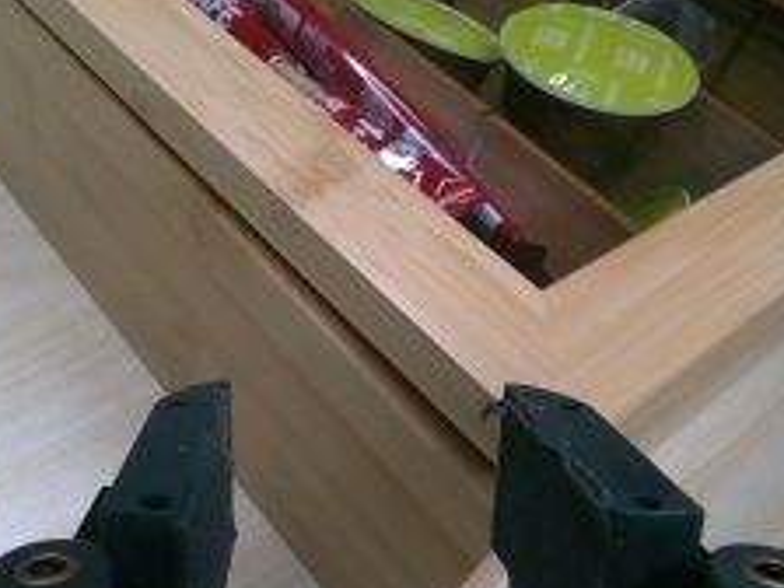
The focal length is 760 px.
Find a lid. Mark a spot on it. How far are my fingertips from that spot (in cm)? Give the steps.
Where the fingertips would meet: at (369, 460), depth ≈ 11.4 cm
Lid: at (589, 54), depth ≈ 19.9 cm
Ahead = object depth - fingertip depth = 19.9 - 11.4 = 8.5 cm
Right of the fingertips ≈ 6.6 cm
Down from the fingertips ≈ -10.1 cm
Total distance = √(ahead² + right² + down²) = √(8.5² + 6.6² + (-10.1)²) = 14.8 cm
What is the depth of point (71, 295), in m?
0.228
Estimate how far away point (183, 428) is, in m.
0.090
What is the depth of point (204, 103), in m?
0.138
